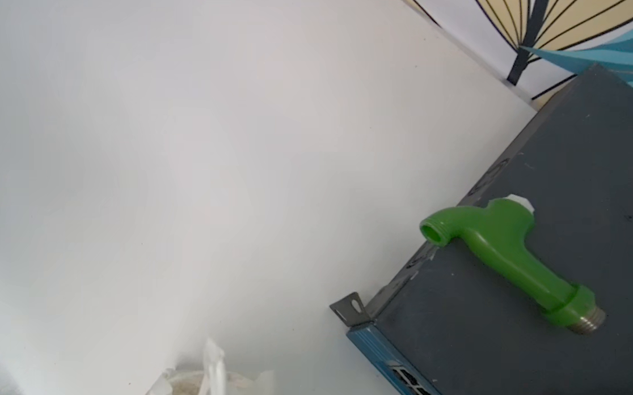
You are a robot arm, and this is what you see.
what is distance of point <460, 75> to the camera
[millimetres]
412 millimetres

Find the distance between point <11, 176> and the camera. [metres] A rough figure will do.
0.26 metres

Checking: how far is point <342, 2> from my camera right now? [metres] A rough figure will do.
0.42 metres

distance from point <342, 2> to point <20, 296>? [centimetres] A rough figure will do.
39 centimetres

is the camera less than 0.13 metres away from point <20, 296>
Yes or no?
no

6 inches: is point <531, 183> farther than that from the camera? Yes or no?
yes

